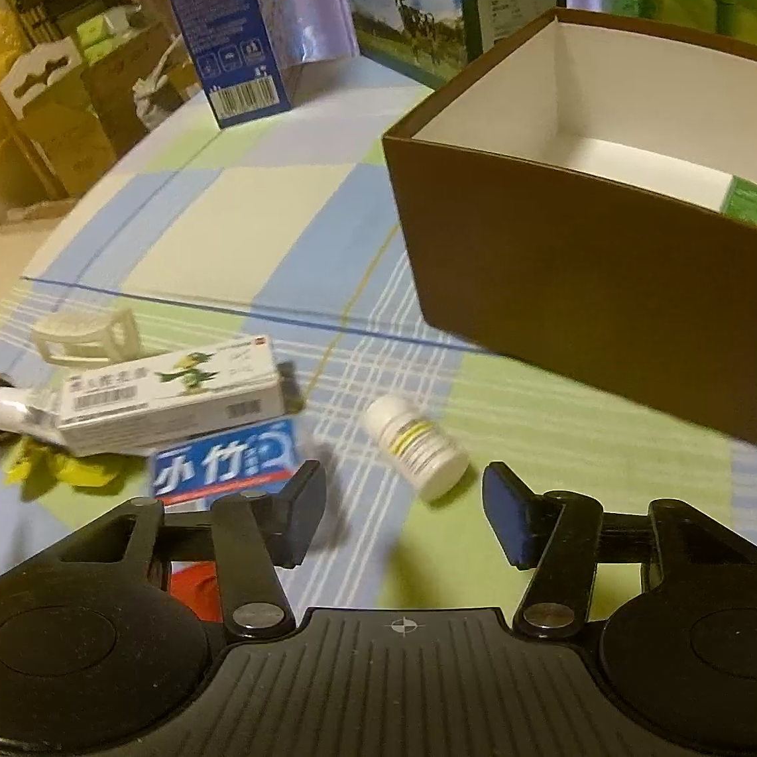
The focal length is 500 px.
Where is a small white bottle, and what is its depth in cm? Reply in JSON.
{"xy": [418, 446], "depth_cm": 20.6}
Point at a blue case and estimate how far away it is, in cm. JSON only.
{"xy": [226, 469], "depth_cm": 20.7}
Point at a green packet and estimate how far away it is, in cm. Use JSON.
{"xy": [750, 201], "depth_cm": 22.0}
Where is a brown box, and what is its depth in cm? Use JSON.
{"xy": [637, 287], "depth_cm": 17.3}
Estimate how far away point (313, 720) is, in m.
0.04
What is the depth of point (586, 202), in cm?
15.8
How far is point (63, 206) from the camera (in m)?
1.12
